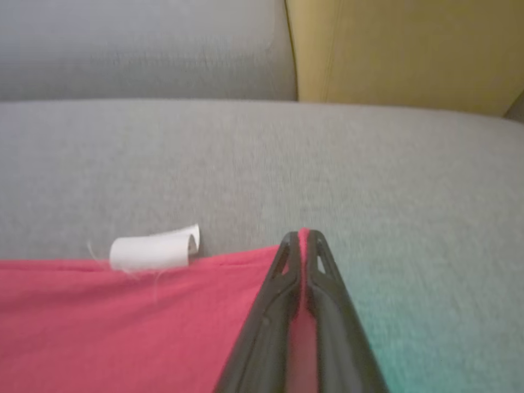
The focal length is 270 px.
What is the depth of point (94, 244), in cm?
13.3
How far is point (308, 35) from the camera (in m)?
0.341
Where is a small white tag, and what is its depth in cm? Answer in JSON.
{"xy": [154, 249], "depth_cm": 12.4}
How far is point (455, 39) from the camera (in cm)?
28.4
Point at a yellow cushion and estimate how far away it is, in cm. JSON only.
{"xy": [415, 49], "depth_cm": 29.2}
